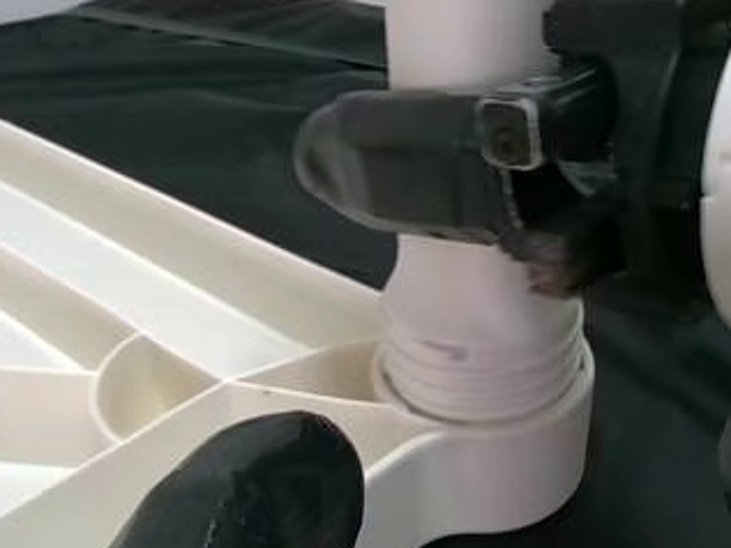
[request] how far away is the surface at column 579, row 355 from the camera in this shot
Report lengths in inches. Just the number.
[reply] 8.6
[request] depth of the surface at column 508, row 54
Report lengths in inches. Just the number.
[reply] 6.7
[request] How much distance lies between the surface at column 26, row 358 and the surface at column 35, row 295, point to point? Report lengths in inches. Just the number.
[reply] 1.0
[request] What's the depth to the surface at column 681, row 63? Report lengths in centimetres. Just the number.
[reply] 13.9
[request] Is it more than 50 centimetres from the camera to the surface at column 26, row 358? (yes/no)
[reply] no
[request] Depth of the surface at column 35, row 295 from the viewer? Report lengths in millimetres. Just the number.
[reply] 296
